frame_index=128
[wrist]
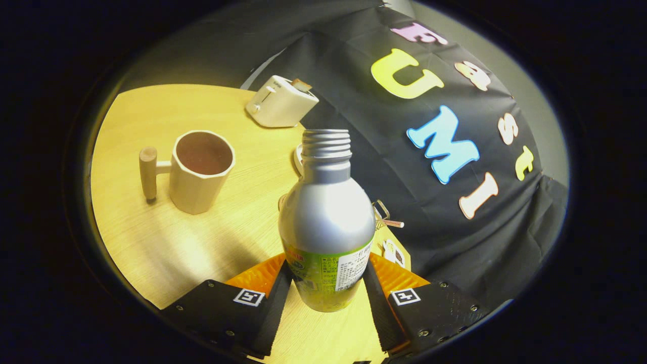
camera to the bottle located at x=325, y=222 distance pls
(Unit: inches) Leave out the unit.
3
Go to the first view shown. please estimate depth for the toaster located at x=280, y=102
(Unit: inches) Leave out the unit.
16
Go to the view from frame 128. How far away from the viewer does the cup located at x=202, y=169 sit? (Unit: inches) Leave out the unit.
8
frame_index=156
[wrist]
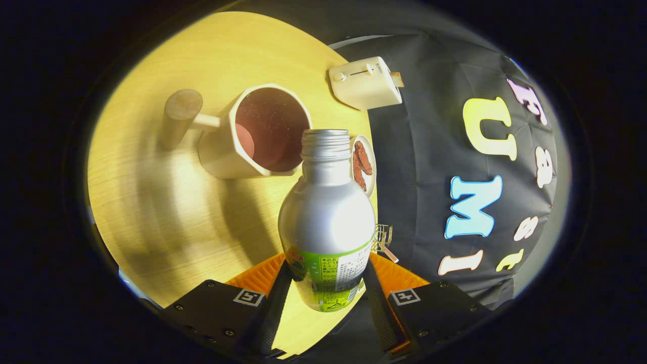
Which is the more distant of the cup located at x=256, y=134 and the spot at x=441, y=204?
spot at x=441, y=204
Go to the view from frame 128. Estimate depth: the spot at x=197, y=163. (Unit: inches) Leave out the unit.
8
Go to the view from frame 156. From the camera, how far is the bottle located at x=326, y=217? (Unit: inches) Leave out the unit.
3
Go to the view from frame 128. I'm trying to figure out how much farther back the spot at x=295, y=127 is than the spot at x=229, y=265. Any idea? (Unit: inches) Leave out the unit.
19
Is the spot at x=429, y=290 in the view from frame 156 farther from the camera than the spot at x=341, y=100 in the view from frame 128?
no
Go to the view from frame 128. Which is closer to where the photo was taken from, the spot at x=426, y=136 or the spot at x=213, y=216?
spot at x=213, y=216
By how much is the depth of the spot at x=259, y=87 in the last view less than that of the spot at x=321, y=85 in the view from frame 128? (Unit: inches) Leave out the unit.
24
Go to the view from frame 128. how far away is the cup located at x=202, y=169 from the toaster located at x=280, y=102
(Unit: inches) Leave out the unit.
13
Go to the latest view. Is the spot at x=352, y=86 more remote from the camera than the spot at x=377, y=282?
yes
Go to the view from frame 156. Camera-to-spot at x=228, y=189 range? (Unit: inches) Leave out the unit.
7
